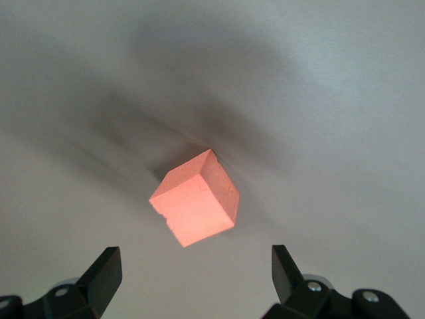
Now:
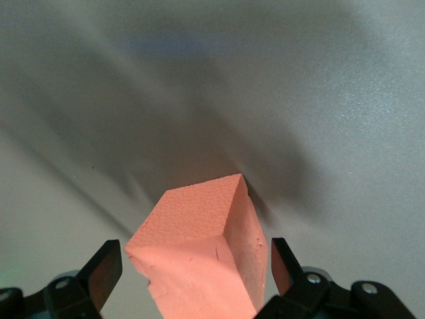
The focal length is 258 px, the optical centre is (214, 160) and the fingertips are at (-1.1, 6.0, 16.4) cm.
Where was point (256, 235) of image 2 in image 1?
[227, 184]
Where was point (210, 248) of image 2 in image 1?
[195, 184]
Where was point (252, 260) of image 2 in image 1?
[224, 195]
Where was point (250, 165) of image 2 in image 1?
[216, 143]
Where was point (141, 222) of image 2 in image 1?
[156, 188]
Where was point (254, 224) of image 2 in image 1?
[225, 178]
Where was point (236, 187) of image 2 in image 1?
[207, 154]
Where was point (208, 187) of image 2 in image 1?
[192, 161]
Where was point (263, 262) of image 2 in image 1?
[236, 200]
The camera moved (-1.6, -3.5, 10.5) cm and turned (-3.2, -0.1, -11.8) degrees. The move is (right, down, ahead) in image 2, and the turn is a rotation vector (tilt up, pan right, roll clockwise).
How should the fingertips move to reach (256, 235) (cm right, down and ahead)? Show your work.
In image 1: (227, 184)
Lens distortion: small
With the camera's turn undone = (227, 184) rotated by (3.2, 0.1, 11.8) degrees = (224, 172)
Shift in y = 172 - 235 = -63 px
Pixels from centre = 172 - 160 = 12 px
Depth = (focal length · move down - pixels from centre · move ahead) / shift = (258 · (-3.5) - 12 · 10.5) / (-63) = (-903 - 126) / (-63) = -1029 / (-63) = 16.3 cm
Right of the camera = (x - centre x) · depth / focal length = (256 - 214) · 16.3 / 258 = 2.7 cm
Down from the camera = (y - centre y) · depth / focal length = (235 - 160) · 16.3 / 258 = 4.7 cm
From the fingertips = (right, down, depth) - fingertips = (2.7, 4.7, 16.3) - (-1.1, 6.0, 16.4) = (3.8, -1.3, -0.1) cm
Is that point where the fingertips would close? maybe
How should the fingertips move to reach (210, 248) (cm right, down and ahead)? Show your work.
In image 1: (195, 184)
Lens distortion: small
With the camera's turn undone = (195, 184) rotated by (3.2, 0.1, 11.8) degrees = (192, 165)
Shift in y = 165 - 248 = -83 px
Pixels from centre = 165 - 160 = 5 px
Depth = (focal length · move down - pixels from centre · move ahead) / shift = (258 · (-3.5) - 5 · 10.5) / (-83) = (-903 - 52.5) / (-83) = -955.5 / (-83) = 11.5 cm
Right of the camera = (x - centre x) · depth / focal length = (210 - 214) · 11.5 / 258 = -0.2 cm
Down from the camera = (y - centre y) · depth / focal length = (248 - 160) · 11.5 / 258 = 3.9 cm
From the fingertips = (right, down, depth) - fingertips = (-0.2, 3.9, 11.5) - (-1.1, 6.0, 16.4) = (0.9, -2.1, -4.9) cm
Is that point where the fingertips would close? no
